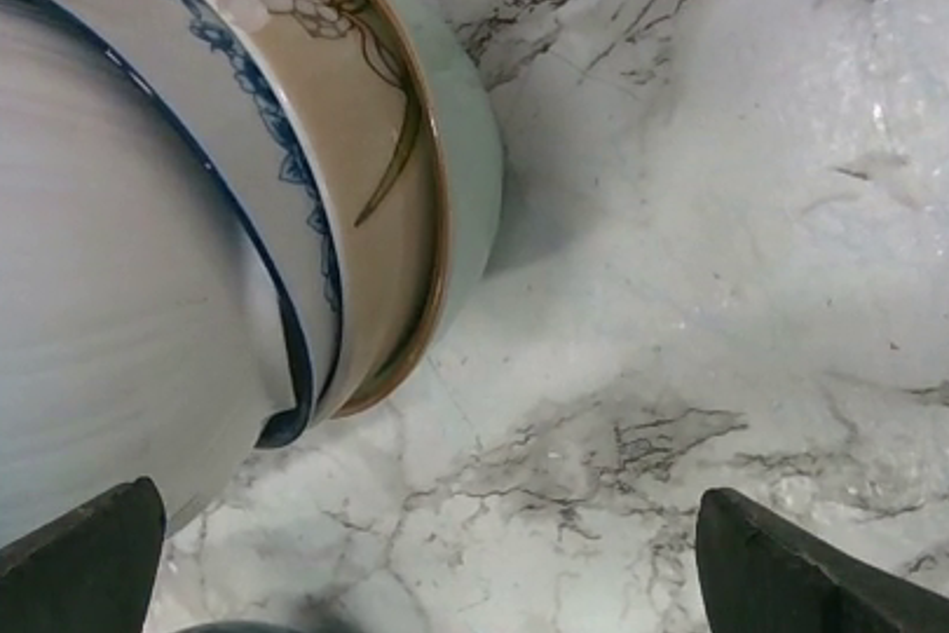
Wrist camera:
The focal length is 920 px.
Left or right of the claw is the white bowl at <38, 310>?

Left!

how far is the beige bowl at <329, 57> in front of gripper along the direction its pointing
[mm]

The beige bowl at <329, 57>: 77 mm.

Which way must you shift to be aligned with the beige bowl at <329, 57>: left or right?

Pretty sure it's left.

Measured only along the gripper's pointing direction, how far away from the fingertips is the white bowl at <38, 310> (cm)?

It's 2.2 cm.

